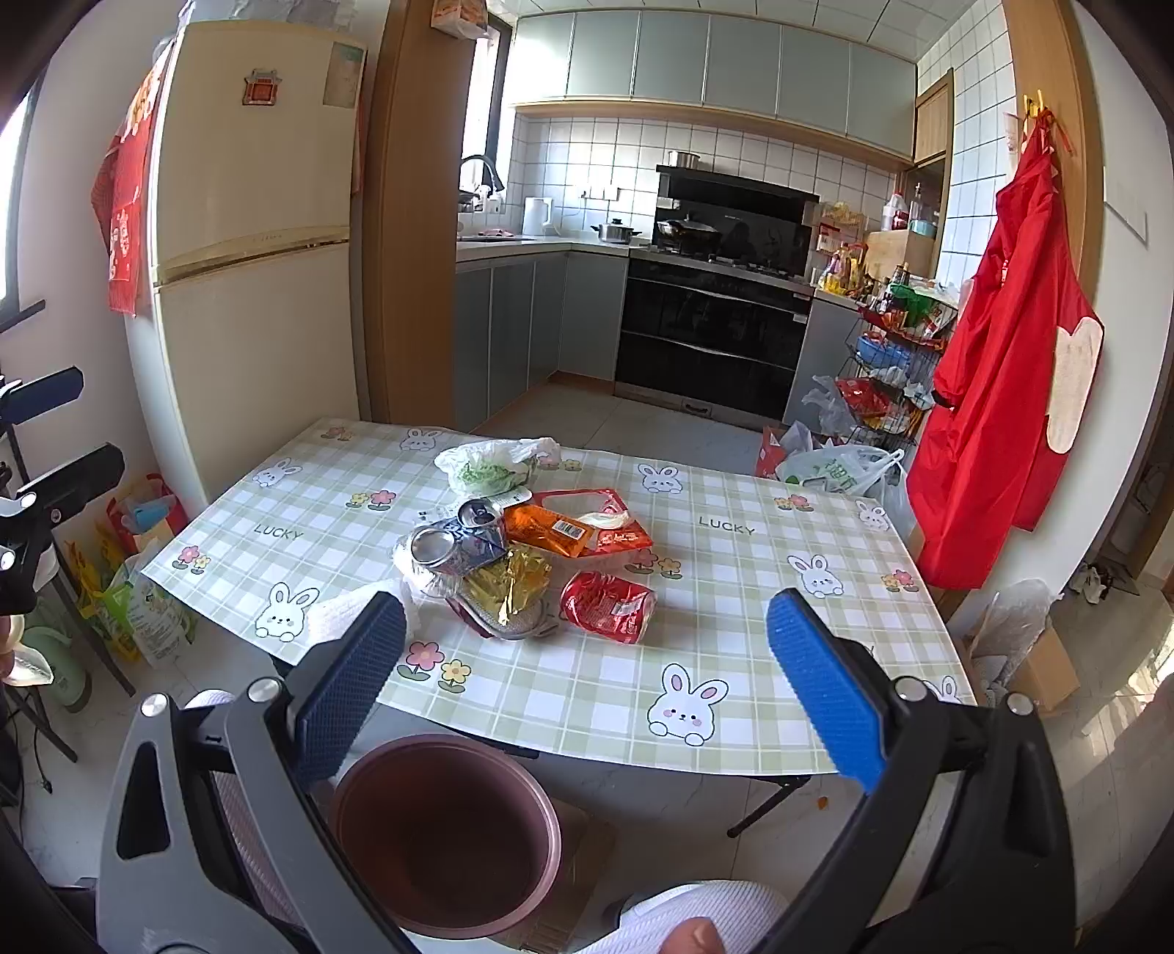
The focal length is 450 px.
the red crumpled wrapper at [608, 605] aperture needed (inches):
3.9
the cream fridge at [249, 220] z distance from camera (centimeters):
55.8
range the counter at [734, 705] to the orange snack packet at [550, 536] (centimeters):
29.4
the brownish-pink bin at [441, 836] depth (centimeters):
47.4
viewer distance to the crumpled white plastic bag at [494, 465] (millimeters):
612
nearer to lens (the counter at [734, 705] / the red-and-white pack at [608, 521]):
counter
